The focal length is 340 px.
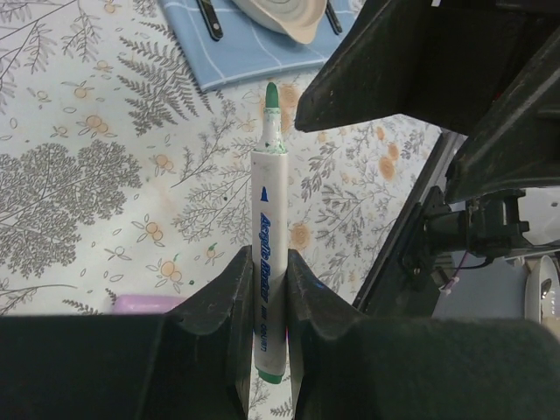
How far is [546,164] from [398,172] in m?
0.445

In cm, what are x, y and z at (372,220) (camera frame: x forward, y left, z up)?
(47.9, -13.8, -1.1)

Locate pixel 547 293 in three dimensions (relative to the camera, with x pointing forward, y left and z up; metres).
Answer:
(0.840, -0.679, -0.199)

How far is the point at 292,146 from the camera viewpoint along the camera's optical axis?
0.406m

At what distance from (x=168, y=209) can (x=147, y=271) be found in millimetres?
55

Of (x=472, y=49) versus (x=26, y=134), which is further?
(x=26, y=134)

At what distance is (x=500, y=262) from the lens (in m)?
0.749

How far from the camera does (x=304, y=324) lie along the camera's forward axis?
0.070 metres

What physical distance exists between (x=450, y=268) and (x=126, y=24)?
58.4 centimetres

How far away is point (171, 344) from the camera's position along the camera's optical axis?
0.125ft

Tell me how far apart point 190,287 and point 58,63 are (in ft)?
0.677

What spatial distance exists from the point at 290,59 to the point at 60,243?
1.042ft

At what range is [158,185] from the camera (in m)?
0.295

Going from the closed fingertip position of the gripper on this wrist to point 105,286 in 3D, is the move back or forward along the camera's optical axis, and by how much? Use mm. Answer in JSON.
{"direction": "forward", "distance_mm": 106}

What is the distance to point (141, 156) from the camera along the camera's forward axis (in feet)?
0.953

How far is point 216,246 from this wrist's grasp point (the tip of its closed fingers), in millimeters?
179

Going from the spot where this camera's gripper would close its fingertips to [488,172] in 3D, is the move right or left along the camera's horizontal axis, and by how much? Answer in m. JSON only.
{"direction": "right", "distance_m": 0.059}

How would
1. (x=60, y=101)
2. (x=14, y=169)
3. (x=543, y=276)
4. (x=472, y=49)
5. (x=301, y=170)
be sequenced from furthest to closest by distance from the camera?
(x=543, y=276) > (x=301, y=170) > (x=60, y=101) > (x=14, y=169) > (x=472, y=49)

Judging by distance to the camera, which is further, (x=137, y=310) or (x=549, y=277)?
(x=549, y=277)

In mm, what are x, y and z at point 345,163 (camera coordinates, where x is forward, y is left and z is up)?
(464, -97, 67)

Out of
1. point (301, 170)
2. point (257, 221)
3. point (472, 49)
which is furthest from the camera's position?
point (301, 170)

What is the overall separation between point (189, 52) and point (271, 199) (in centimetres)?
28.0

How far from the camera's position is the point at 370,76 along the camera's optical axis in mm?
142

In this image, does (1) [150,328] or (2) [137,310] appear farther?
(2) [137,310]

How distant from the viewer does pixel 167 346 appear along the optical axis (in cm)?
3.7

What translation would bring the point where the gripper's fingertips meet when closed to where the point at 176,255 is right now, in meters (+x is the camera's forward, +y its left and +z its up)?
(0.145, 0.082, -0.018)

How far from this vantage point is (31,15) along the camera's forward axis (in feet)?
0.841
